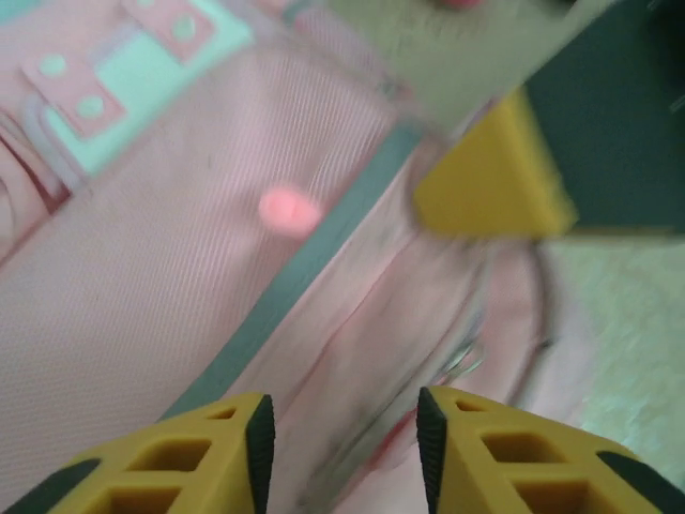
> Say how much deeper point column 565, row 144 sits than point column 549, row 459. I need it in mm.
by 29 millimetres
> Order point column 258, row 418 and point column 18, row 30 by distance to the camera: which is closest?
Point column 258, row 418 sits closer.
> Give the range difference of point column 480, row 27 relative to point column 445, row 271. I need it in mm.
Point column 480, row 27 is 279 millimetres farther back.
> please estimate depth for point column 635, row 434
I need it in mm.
It's about 280 millimetres away.
